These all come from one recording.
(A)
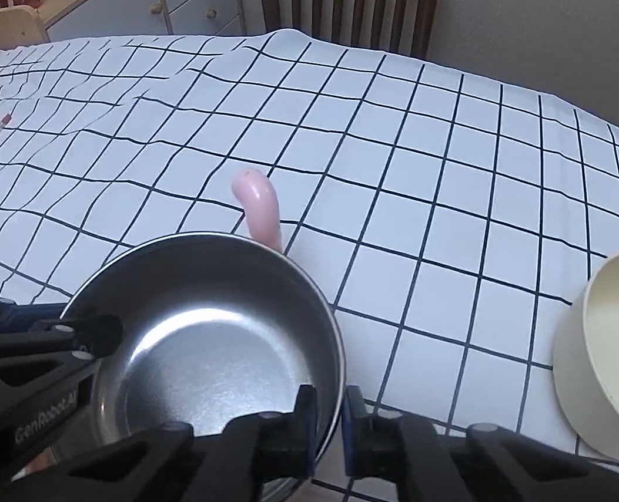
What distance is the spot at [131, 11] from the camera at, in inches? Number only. 26.5
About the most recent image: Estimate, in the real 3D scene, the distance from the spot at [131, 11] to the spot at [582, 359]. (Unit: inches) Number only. 33.1
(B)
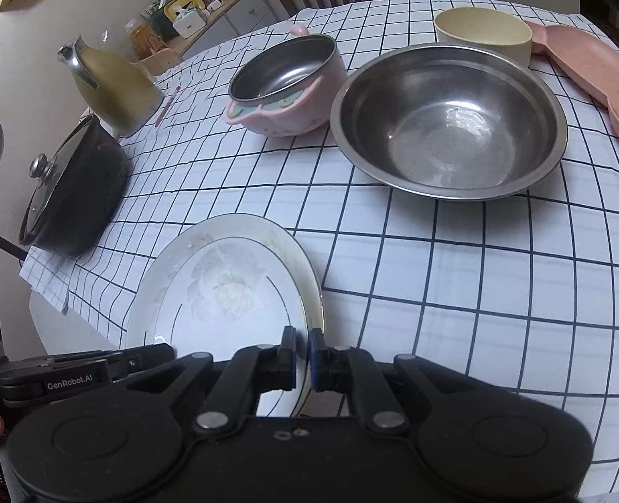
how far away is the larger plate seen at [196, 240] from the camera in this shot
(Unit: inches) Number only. 9.1
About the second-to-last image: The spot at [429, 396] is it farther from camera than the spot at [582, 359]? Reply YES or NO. YES.
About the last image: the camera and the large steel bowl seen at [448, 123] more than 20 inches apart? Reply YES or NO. NO.
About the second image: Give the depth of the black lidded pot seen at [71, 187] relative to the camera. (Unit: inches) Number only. 13.2
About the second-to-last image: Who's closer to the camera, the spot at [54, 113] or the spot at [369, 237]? spot at [369, 237]
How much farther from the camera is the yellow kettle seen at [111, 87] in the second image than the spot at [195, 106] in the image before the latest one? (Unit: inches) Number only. 3.8
